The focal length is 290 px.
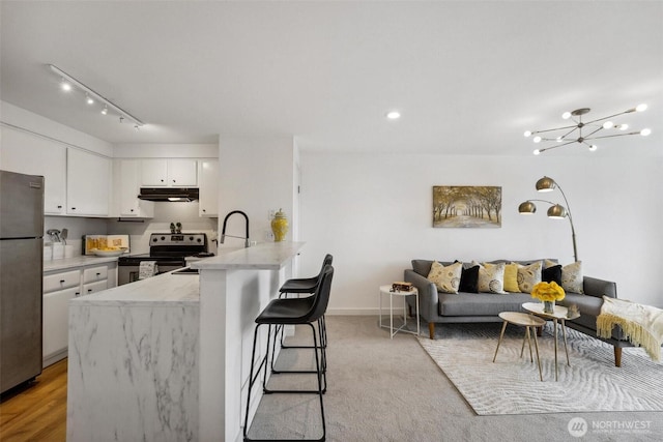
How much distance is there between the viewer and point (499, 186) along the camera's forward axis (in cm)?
459

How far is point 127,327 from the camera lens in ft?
5.27

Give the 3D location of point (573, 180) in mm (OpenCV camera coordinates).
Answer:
(3848, -643, 4648)

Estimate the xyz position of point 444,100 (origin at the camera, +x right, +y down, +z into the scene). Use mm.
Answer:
(1027, -1088, 2645)

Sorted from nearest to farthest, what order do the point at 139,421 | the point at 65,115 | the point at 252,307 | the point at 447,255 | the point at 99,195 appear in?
the point at 139,421, the point at 252,307, the point at 65,115, the point at 99,195, the point at 447,255

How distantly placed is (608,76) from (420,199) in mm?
2617

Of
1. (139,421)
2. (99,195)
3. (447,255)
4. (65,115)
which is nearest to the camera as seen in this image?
(139,421)

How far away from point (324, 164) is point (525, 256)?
347 centimetres

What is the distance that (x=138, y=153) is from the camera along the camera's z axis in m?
4.01

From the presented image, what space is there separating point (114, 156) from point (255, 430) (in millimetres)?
3958

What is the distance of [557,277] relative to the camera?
3797 millimetres

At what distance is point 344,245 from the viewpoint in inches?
179

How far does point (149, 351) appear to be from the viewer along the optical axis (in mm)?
1602

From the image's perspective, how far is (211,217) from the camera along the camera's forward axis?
434cm

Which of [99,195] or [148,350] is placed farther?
[99,195]

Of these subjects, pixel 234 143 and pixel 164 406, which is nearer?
pixel 164 406

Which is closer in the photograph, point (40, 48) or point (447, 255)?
point (40, 48)

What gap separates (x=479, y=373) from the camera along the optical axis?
8.75 feet

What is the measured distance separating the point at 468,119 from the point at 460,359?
249cm

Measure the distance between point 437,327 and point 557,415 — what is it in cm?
179

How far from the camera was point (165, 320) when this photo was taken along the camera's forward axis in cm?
160

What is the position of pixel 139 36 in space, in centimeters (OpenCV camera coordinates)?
(-113, -109, 173)

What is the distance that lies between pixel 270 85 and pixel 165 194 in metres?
2.48
